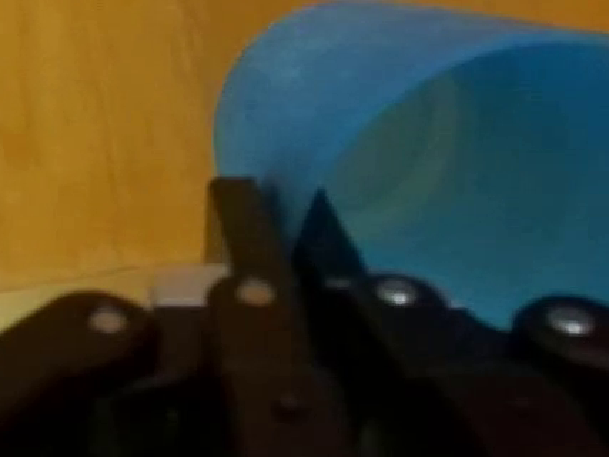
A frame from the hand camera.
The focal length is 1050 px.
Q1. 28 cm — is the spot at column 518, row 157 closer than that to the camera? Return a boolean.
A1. true

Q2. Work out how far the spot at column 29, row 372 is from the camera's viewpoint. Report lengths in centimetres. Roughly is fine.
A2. 11 cm

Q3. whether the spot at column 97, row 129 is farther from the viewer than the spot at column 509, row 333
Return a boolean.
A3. true

